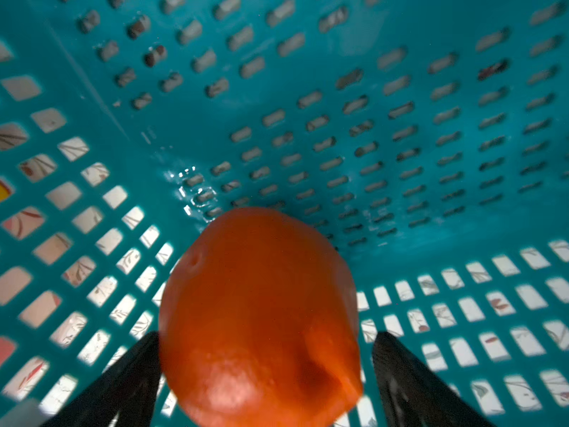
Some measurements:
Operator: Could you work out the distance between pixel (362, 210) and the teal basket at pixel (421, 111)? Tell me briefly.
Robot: Looks like 1.8 inches.
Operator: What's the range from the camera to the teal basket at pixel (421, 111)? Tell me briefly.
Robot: The teal basket at pixel (421, 111) sits about 3.8 inches away.
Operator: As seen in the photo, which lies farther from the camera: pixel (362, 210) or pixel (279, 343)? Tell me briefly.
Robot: It would be pixel (362, 210).
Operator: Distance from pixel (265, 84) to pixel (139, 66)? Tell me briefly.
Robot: ~1.9 inches
